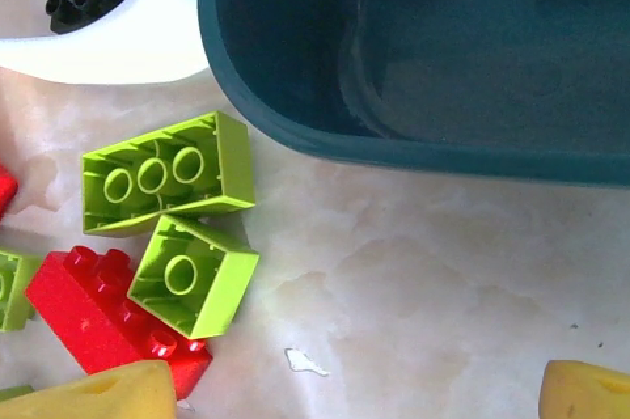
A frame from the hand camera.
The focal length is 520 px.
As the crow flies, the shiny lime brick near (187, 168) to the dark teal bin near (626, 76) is 5.7 inches.
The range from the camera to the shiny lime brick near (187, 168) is 7.2 inches.
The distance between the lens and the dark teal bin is 5.9 inches.
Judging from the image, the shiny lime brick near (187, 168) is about 2.6 inches long.
